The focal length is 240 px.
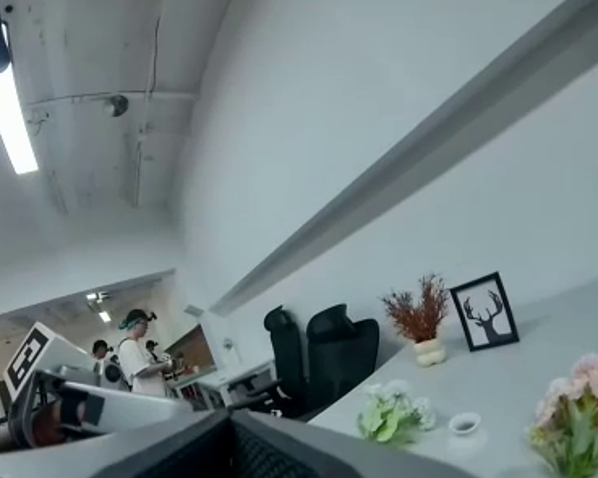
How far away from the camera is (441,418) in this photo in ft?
1.318

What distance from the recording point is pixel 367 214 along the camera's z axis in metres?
1.244

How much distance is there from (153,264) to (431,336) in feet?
9.332

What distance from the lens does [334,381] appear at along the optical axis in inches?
44.25

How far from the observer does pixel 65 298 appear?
183.2cm

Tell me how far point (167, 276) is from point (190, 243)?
0.609 m

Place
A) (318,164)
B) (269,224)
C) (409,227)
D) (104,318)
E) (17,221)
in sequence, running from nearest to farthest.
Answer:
(409,227)
(318,164)
(269,224)
(17,221)
(104,318)

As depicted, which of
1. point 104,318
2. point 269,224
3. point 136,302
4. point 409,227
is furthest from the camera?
point 136,302

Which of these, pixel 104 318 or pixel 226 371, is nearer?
pixel 226 371

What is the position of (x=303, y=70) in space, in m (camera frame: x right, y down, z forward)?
(0.057, -0.841, 1.178)

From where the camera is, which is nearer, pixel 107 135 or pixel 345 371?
pixel 345 371

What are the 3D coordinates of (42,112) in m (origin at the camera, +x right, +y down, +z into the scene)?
(-1.880, -1.159, 1.236)

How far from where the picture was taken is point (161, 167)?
251.5 cm

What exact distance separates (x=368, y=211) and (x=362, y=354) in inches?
26.48

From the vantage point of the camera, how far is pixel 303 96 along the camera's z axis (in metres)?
1.213

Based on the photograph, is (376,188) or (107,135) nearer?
(376,188)

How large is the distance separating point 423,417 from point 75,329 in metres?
4.974

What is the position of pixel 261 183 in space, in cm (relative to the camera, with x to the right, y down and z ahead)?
(-22.6, -35.1, 155.9)

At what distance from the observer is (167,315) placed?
3640mm

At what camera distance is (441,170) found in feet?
3.176

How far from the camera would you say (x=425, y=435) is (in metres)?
0.371

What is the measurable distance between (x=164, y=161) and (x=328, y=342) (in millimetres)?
2491

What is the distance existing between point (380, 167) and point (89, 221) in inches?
121.18
